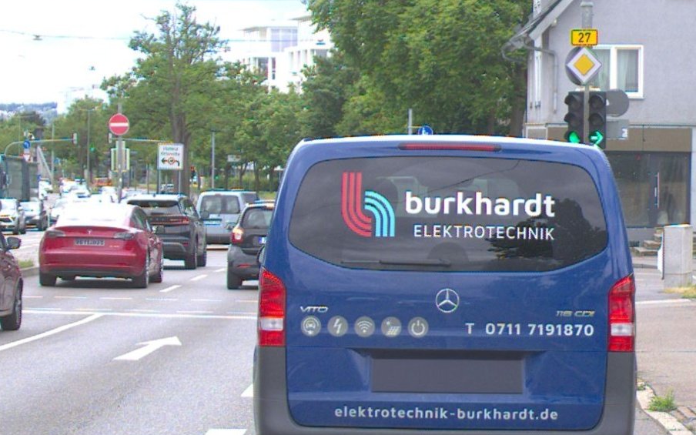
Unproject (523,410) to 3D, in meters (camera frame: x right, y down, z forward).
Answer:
(0.79, 0.87, 11.95)

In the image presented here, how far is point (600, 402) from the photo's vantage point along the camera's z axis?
39.1ft

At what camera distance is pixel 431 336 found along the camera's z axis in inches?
469

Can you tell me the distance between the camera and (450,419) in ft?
39.1

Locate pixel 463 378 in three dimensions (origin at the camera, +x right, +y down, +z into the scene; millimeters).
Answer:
(527, 732, 12099)

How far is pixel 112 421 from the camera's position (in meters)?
18.5

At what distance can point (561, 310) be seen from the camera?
469 inches

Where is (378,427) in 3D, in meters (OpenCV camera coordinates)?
(0.14, 0.95, 11.97)

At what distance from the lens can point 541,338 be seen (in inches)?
470

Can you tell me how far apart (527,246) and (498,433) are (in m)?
0.85

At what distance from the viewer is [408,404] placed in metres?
11.9

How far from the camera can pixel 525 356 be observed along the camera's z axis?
11.9 meters

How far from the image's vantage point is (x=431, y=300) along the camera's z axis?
1196 cm

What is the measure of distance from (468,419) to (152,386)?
32.4ft
